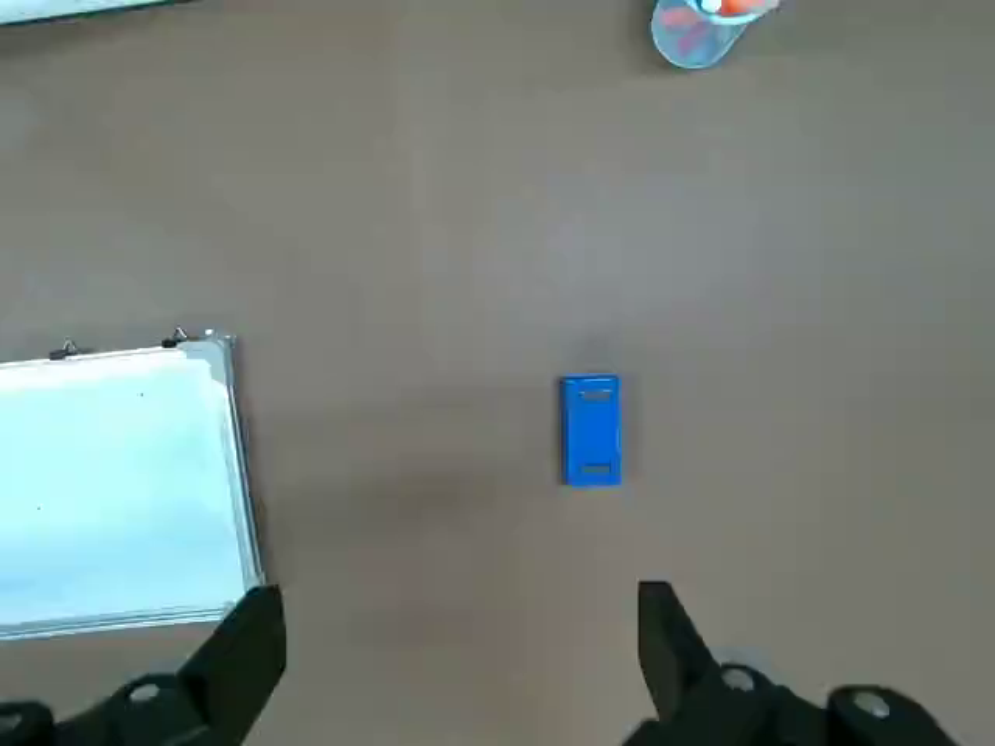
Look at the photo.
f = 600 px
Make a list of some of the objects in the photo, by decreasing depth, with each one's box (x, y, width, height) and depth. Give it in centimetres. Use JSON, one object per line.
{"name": "whiteboard", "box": [0, 334, 263, 305], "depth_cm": 62.7}
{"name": "blue plastic block", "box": [561, 375, 61, 111], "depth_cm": 58.2}
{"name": "clear plastic cup", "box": [651, 0, 114, 70], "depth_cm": 53.0}

